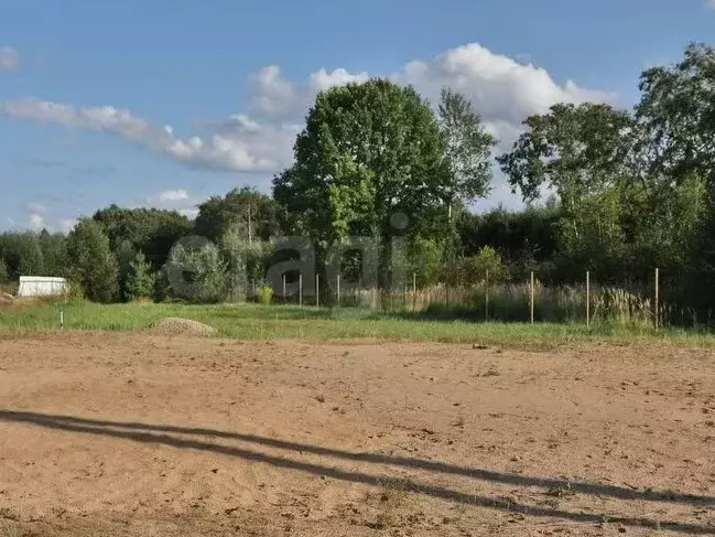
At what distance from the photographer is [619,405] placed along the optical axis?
968cm

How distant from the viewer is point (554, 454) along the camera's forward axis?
283 inches

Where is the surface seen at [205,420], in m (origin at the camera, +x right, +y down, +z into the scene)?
(-1.50, 1.50, 8.32)

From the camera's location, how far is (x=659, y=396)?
10339 millimetres

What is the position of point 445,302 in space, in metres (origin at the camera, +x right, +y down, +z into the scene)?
(2.63, 1.03, 25.98)

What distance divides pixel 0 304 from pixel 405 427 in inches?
1003

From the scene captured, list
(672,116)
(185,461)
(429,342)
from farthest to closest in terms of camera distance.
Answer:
(672,116) → (429,342) → (185,461)

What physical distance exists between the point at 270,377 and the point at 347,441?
4129 millimetres

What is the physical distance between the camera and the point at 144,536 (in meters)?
5.01

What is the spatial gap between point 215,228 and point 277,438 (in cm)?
5000

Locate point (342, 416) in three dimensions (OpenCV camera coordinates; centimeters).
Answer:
(-16, 153, 889)

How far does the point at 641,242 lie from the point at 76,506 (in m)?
25.4

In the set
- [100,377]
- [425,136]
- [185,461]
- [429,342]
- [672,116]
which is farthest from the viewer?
[425,136]

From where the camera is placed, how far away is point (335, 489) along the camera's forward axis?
20.0ft

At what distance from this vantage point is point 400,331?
19642 millimetres

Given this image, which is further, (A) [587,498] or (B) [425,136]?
(B) [425,136]

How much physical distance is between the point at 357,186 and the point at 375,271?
3.74m

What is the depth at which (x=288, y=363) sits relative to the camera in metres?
13.4

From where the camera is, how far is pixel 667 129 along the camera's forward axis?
33238 millimetres

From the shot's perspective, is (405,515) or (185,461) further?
(185,461)

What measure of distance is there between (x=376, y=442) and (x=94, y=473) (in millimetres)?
2510

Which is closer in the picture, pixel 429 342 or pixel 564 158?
pixel 429 342

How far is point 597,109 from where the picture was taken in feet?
122
